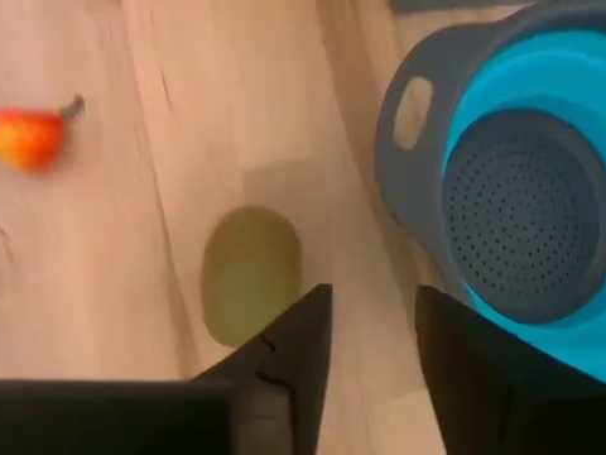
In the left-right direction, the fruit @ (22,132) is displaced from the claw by 6 inches left.
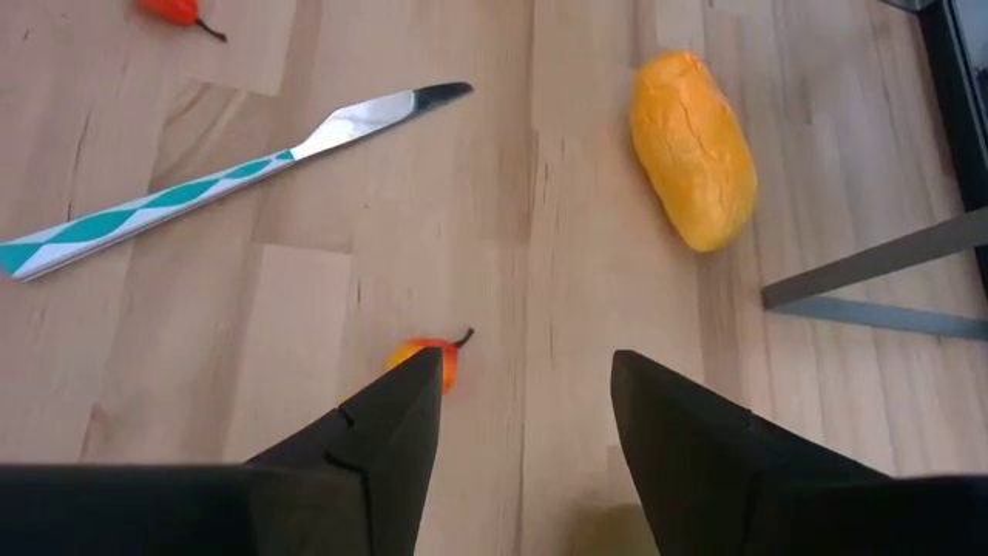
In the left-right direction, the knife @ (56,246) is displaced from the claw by 7 inches left.
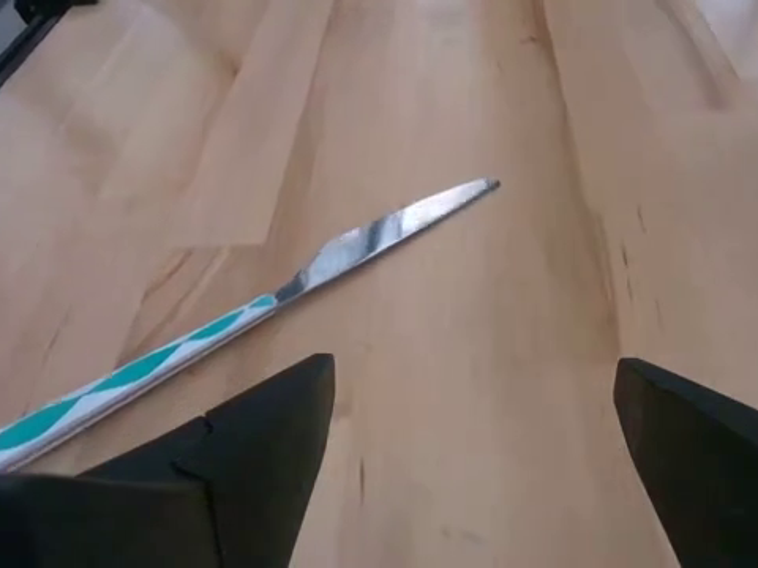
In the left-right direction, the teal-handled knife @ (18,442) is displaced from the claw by 6 inches left.
